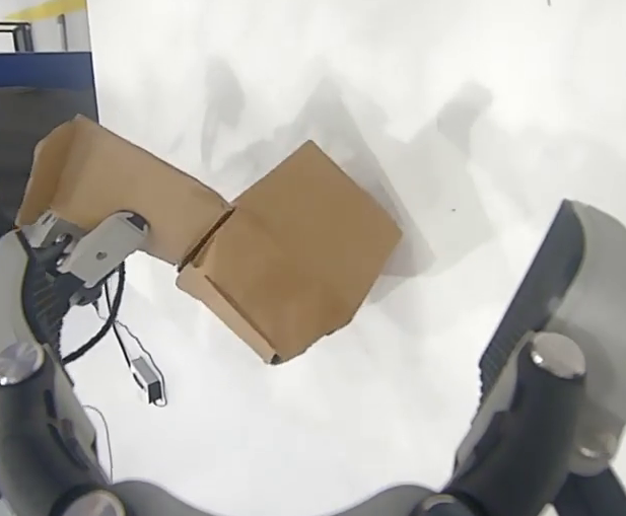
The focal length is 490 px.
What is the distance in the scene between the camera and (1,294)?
0.298 feet

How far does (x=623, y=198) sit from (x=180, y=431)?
593 mm

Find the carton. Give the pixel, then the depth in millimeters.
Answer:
(298,259), 261 millimeters

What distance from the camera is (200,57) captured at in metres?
0.412

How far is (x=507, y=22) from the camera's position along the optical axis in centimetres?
22.3

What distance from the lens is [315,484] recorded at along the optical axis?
44.5 centimetres

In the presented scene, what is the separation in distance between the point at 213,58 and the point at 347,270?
0.241m

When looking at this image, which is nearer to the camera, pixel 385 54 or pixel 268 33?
pixel 385 54

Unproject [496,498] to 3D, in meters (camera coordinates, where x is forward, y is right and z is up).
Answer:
(0.068, 0.024, -0.031)

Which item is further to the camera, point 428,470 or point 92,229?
point 428,470

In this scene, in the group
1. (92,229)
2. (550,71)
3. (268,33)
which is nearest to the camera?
(550,71)

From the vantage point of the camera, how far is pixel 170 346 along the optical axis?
0.603 meters

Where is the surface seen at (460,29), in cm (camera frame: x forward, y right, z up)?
(24.0, 7.7, 11.6)

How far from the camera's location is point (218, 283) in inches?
9.96

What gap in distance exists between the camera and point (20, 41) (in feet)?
9.642

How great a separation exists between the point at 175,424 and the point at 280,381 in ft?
0.953

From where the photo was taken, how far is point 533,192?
0.239 meters

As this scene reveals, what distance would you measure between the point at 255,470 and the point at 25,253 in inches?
18.65
